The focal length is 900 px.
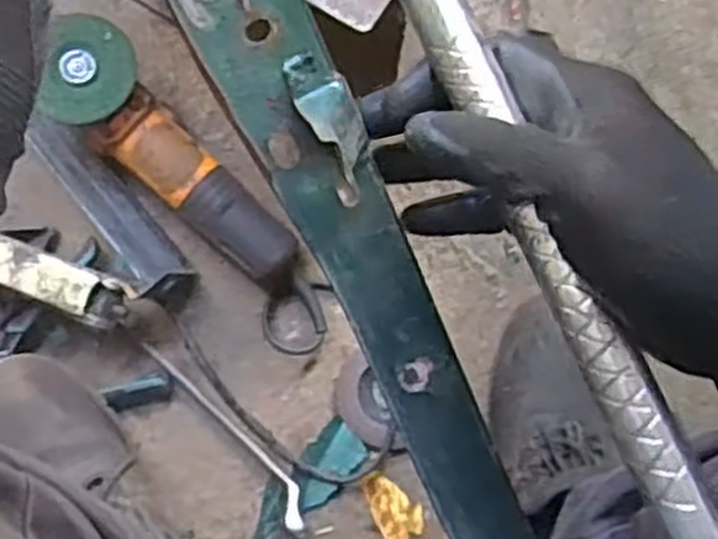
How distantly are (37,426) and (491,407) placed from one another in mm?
382

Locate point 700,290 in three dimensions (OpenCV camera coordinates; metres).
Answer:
(0.110, 0.005, 0.303)

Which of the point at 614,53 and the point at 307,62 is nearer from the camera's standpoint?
the point at 307,62

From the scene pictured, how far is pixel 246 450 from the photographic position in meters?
0.806

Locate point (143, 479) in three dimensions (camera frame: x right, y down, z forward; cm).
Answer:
(-18.6, 17.5, 80.0)

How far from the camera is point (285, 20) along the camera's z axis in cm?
32.2

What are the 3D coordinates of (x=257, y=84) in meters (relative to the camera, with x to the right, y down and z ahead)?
(-0.038, -0.069, 0.326)

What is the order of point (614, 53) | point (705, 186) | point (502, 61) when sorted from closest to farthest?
point (705, 186) < point (502, 61) < point (614, 53)

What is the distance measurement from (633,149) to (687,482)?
11.2 cm

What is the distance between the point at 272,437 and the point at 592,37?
470 mm

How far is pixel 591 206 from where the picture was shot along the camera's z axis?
0.958 ft

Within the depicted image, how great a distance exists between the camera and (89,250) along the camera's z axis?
79.4cm

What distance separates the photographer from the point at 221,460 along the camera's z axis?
0.807 metres

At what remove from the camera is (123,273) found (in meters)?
0.800

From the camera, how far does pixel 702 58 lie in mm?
854

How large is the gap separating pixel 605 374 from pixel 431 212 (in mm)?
113

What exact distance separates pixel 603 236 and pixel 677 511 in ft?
0.322

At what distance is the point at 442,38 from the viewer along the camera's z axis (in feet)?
1.117

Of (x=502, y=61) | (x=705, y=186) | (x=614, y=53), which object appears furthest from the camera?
(x=614, y=53)

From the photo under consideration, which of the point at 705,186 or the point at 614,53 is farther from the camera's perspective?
the point at 614,53

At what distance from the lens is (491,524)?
428 mm

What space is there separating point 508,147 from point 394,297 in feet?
0.302

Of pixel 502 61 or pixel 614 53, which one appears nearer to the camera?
pixel 502 61
